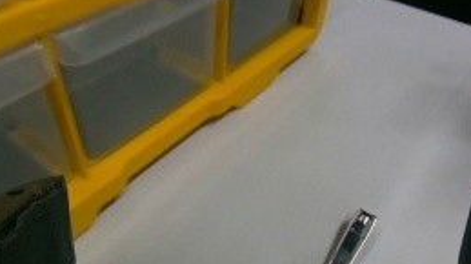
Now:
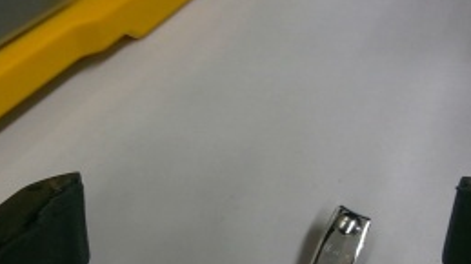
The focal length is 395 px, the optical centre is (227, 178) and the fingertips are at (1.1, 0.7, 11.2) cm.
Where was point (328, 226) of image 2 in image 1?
[352, 220]
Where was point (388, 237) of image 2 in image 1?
[389, 231]
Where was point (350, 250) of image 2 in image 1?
[365, 232]
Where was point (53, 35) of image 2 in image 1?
[197, 106]
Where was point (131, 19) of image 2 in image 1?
[237, 97]
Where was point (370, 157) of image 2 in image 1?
[381, 187]
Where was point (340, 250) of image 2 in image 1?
[360, 232]
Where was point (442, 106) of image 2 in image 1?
[432, 162]
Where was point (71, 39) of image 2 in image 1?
[206, 108]
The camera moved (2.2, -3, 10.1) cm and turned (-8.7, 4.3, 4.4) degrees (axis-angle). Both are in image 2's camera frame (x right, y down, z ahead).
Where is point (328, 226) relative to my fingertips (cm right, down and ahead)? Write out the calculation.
Same point in image 1: (352, 220)
Lens distortion: small
With the camera's turn undone = (352, 220) rotated by (8.7, -4.3, -4.4) degrees = (320, 151)
Parallax in y = 151 − 226 = -75 px
Pixels from centre = 151 − 178 = -27 px
Depth = (focal length × move down − pixels from centre × move ahead) ÷ parallax = (395 × (-3) − (-27) × 10.1) ÷ (-75) = (-1185 − (-272.7)) ÷ (-75) = -912.3 ÷ (-75) = 12.2 cm
Right of the camera = (x − centre x) × depth ÷ focal length = (328 − 227) × 12.2 ÷ 395 = 3.1 cm
Down from the camera = (y − centre y) × depth ÷ focal length = (226 − 178) × 12.2 ÷ 395 = 1.5 cm
From the fingertips = (right, down, depth) − fingertips = (3.1, 1.5, 12.2) − (1.1, 0.7, 11.2) = (2.0, 0.8, 1.0) cm
Is that point where the fingertips would close? maybe
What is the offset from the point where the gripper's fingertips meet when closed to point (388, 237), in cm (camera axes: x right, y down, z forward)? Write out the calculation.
Same point in image 1: (389, 231)
Lens distortion: small
With the camera's turn undone = (389, 231) rotated by (8.7, -4.3, -4.4) degrees = (356, 159)
Parallax in y = 159 − 237 = -78 px
Pixels from centre = 159 − 178 = -19 px
Depth = (focal length × move down − pixels from centre × move ahead) ÷ parallax = (395 × (-3) − (-19) × 10.1) ÷ (-78) = (-1185 − (-191.9)) ÷ (-78) = -993.1 ÷ (-78) = 12.7 cm
Right of the camera = (x − centre x) × depth ÷ focal length = (388 − 227) × 12.7 ÷ 395 = 5.2 cm
Down from the camera = (y − centre y) × depth ÷ focal length = (237 − 178) × 12.7 ÷ 395 = 1.9 cm
From the fingertips = (right, down, depth) − fingertips = (5.2, 1.9, 12.7) − (1.1, 0.7, 11.2) = (4.1, 1.2, 1.5) cm
Is that point where the fingertips would close? maybe
